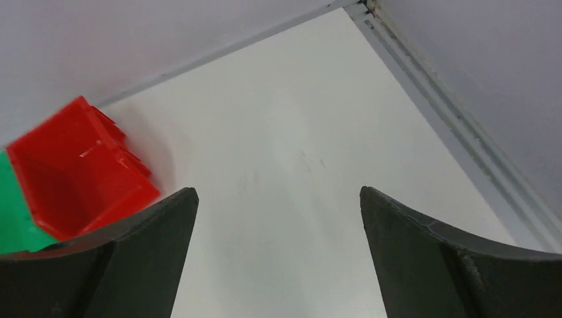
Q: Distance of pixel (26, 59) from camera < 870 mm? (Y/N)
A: Y
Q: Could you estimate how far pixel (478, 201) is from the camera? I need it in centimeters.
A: I'd estimate 33 cm.
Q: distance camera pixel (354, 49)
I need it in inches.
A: I'd say 18 in.
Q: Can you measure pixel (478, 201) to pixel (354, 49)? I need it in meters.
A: Roughly 0.28 m in a straight line.
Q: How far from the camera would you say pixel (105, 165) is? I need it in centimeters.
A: It's roughly 44 cm from the lens.
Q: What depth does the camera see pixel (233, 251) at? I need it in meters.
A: Depth: 0.35 m.
